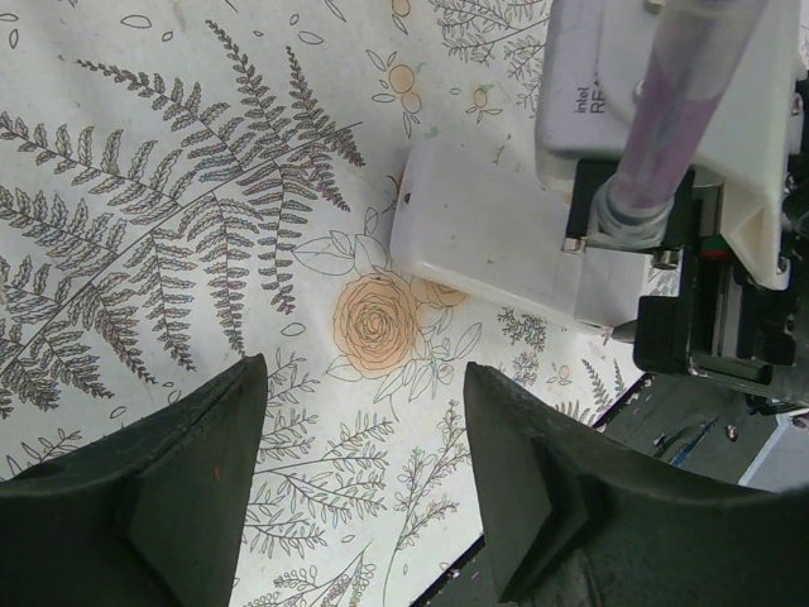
(1) Where does the floral cloth seen at (120, 163) sit laterally compared with the fingertips, in centimetres? Number only. Positive means right.
Solution: -7.5
(2) Going 10 cm along the direction the fingers point: short of the floral cloth seen at (120, 163) still? (Y/N)
Solution: N
